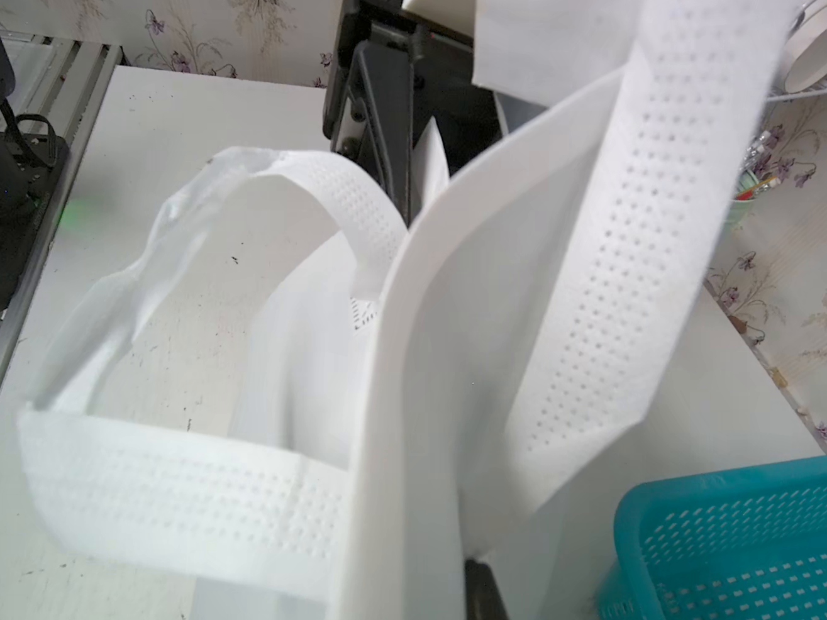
For a student exercise: find the displacement, in the gripper frame, from the fingertips to the blue basket at x=823, y=589. -> Roughly 30.3 centimetres to the right, 23.6 centimetres down and 16.7 centimetres forward.
